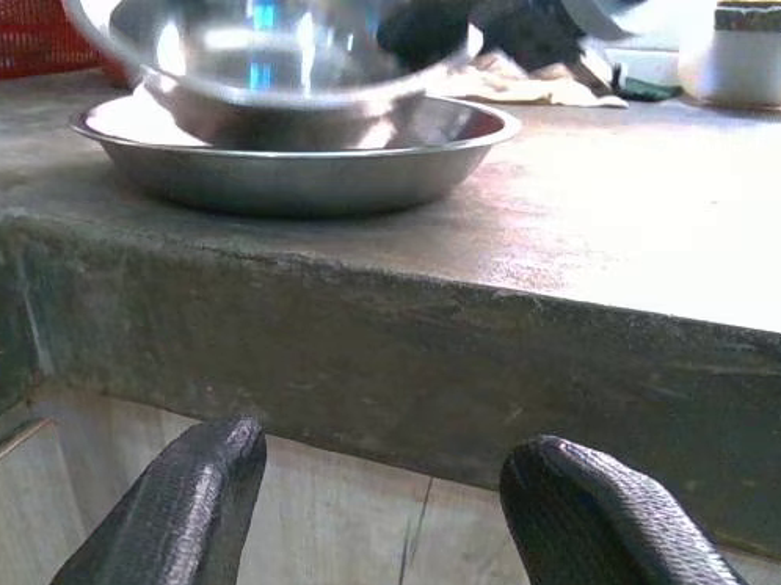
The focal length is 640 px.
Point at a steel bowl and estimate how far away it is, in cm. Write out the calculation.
Position in the image: (383, 181)
Edges: (110, 156), (483, 158)
Apparent size = √((483 - 110)² + (158 - 156)²) = 373 px
True size ≈ 14.3 cm
Depth = focal length · true size / apparent size = 640 · 14.3 / 373 = 24.5 cm
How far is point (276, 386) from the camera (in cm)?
23.2
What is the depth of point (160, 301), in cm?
23.1
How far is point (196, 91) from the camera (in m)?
0.232
